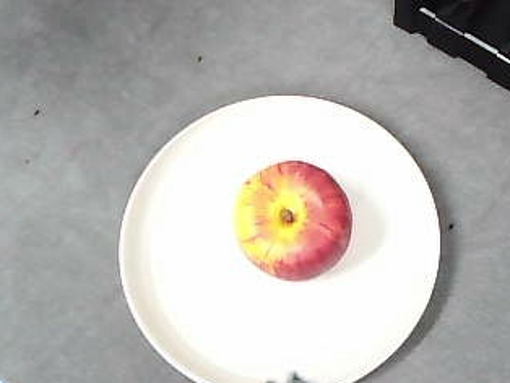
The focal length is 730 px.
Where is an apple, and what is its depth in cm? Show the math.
Location: (293, 219)
Endpoints: (293, 161), (293, 279)
Size in the image = 279 - 161 = 118 px
Actual size: about 7.0 cm
Distance from the camera = focal length * actual size / size in the image = 730 * 7.0 / 118 = 43.3 cm
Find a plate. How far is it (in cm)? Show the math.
Location: (239, 328)
Endpoints: (118, 255), (439, 235)
Size in the image = sqrt((439 - 118)^2 + (255 - 235)^2) = 322 px
Actual size: about 20.1 cm
Distance from the camera = focal length * actual size / size in the image = 730 * 20.1 / 322 = 45.6 cm
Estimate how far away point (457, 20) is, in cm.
49.4
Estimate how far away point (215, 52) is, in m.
0.529
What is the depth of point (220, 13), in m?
0.539
